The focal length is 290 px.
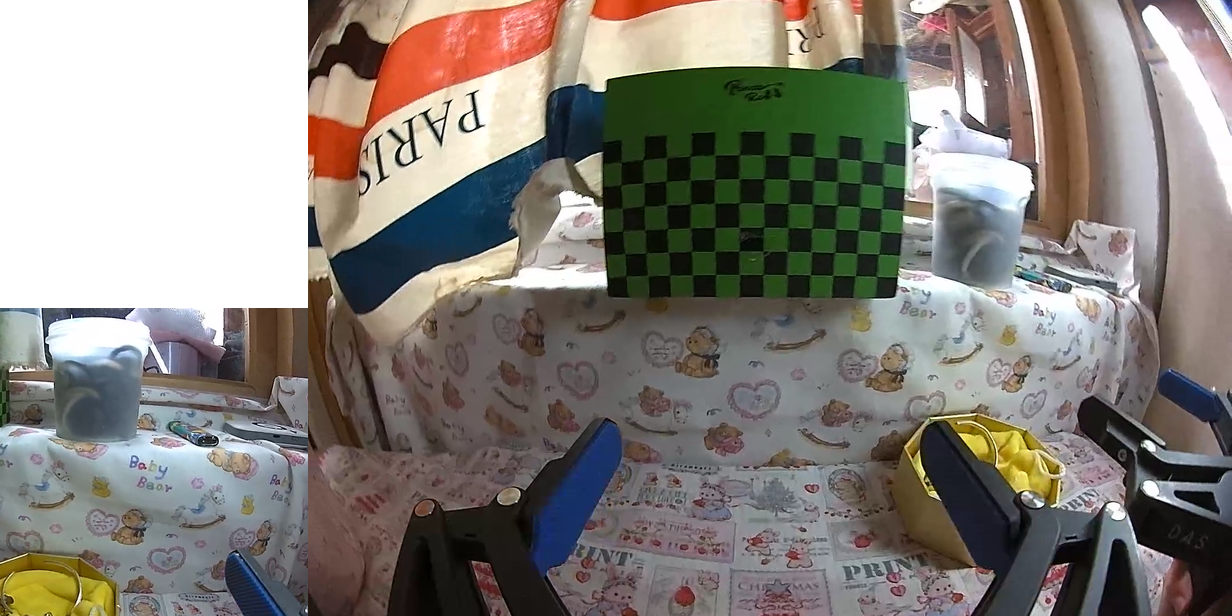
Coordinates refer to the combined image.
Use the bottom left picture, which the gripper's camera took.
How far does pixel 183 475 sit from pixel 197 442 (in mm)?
37

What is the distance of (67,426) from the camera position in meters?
0.235

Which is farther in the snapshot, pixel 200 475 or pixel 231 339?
pixel 231 339

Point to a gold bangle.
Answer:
(79, 595)

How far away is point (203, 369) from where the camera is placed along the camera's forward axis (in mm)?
442

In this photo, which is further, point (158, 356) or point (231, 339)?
point (231, 339)

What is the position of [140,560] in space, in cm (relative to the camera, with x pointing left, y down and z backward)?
(1.0, 9.1, -25.3)

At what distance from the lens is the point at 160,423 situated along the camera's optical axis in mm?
324

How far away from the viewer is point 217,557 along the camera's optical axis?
26.2cm

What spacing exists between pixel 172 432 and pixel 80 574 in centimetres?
17.5

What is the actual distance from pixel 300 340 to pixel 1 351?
0.370m

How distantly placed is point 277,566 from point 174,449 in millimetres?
162

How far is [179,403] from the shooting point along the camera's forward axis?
0.337m

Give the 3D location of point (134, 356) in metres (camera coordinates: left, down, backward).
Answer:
(0.014, -0.088, -0.226)

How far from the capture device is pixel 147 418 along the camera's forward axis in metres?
0.323

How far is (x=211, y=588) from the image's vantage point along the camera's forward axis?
0.902 ft

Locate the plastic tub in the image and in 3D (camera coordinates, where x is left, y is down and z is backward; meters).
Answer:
[96, 381], at (0.045, -0.065, -0.221)

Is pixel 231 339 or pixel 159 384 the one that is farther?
pixel 231 339

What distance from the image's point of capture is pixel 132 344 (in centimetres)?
22.0
